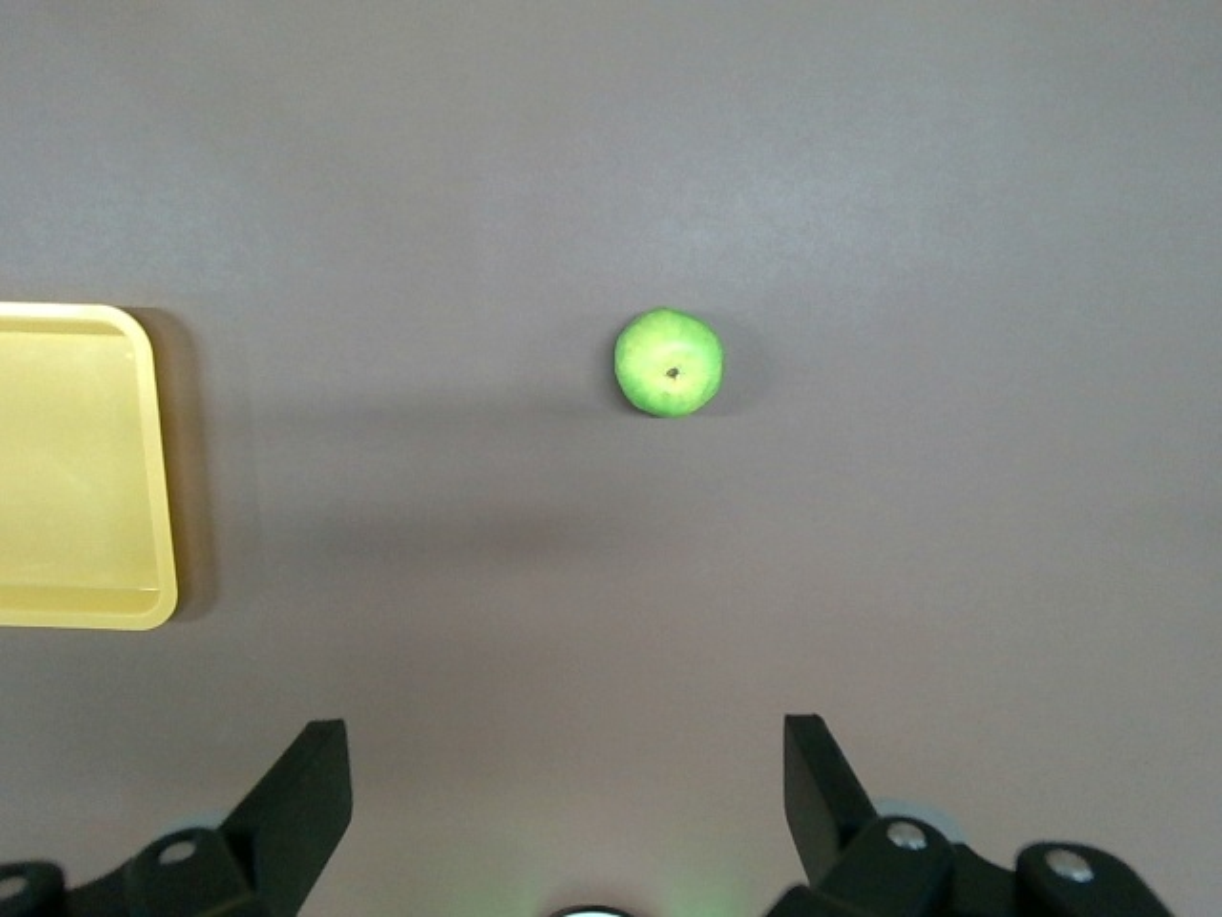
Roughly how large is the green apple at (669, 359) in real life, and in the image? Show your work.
Physical size ≈ 7.5 cm
Endpoints: (669, 308), (669, 415)
Apparent size = 415 - 308 = 107 px
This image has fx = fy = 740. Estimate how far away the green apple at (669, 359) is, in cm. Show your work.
Depth = focal length × physical size / apparent size = 740 × 7.5 / 107 = 51.9 cm
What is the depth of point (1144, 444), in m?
0.56
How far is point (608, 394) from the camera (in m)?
0.58
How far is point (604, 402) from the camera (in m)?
0.58
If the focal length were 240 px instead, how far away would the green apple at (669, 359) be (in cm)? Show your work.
Depth = focal length × physical size / apparent size = 240 × 7.5 / 107 = 16.8 cm
